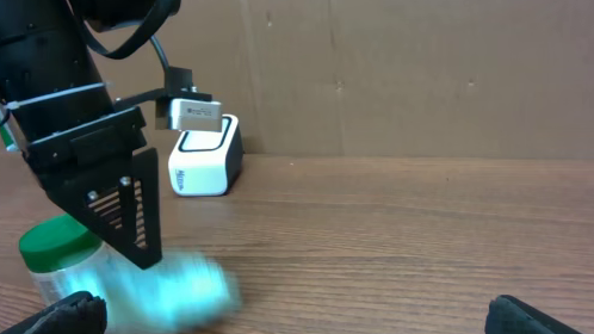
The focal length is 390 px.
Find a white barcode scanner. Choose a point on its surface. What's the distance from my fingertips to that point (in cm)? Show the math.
Where the fingertips would meet: pixel (302, 313), depth: about 9.5 cm
White barcode scanner: pixel (206, 154), depth: about 56.2 cm
Forward = object depth - fingertip depth = 56.2 - 9.5 = 46.7 cm
Right of the fingertips: about -13.9 cm
Down from the fingertips: about -5.9 cm
Straight-line distance = sqrt(forward^2 + right^2 + down^2) = sqrt(46.7^2 + (-13.9)^2 + (-5.9)^2) = 49.1 cm
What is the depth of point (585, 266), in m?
0.354
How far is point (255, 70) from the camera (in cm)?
64.7
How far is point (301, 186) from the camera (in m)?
0.568
